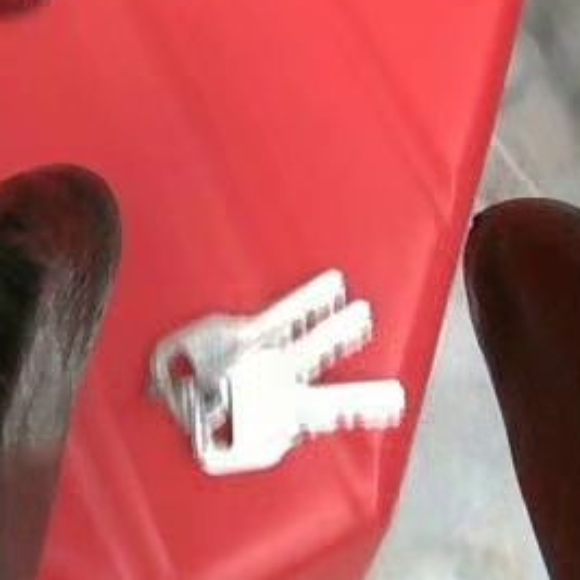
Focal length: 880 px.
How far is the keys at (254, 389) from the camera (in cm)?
19.6
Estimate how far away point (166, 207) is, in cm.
21.5
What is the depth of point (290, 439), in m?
0.186
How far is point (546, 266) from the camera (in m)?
0.083
